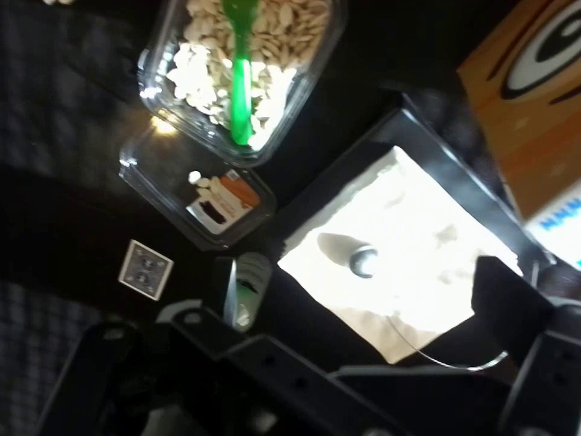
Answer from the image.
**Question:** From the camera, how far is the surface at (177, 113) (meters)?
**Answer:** ~0.443m.

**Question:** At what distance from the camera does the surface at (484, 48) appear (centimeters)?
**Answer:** ~37.0cm.

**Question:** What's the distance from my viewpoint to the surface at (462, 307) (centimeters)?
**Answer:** ~43.2cm.

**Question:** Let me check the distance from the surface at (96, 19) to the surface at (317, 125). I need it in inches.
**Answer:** ~9.9in.

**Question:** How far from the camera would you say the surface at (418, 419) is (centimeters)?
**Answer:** ~8.4cm.

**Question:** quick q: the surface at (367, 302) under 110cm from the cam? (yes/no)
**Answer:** Yes.

